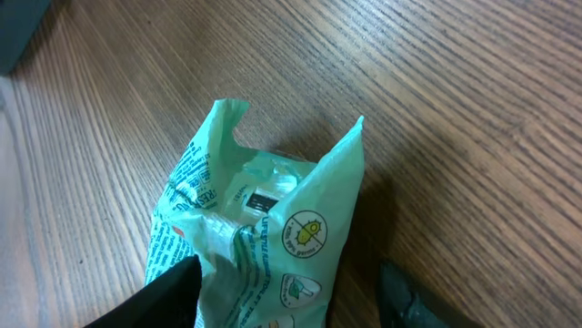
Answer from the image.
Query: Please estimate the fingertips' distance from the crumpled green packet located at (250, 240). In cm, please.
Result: I'd put it at 2.6 centimeters.
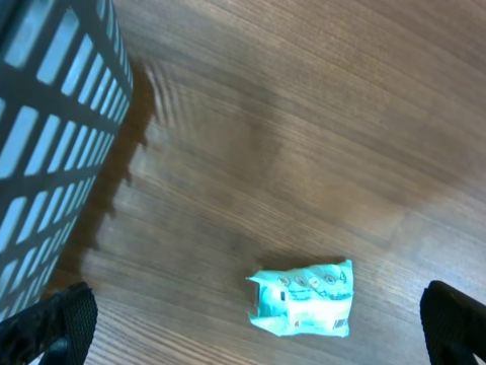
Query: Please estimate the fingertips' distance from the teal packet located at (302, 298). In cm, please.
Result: I'd put it at 23.6 centimeters.
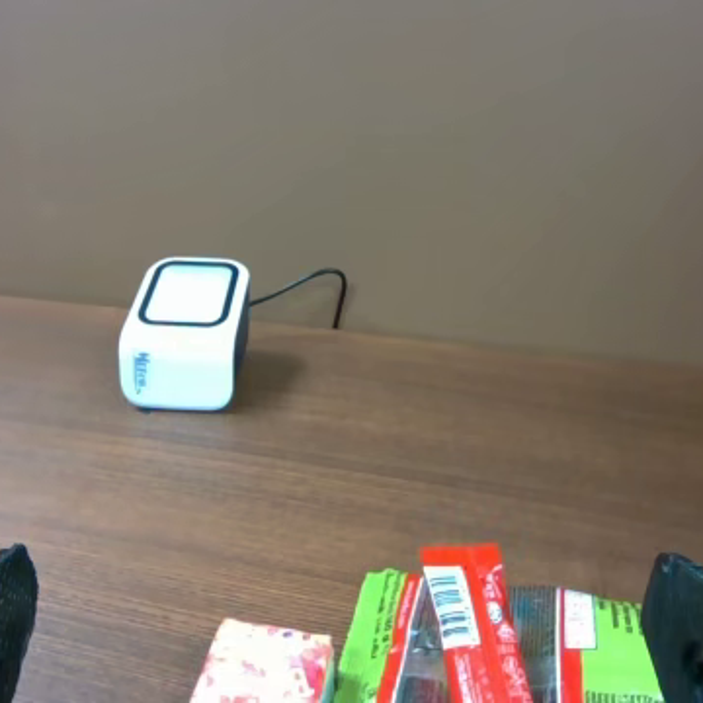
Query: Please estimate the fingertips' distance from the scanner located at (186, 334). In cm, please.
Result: I'd put it at 40.6 centimeters.
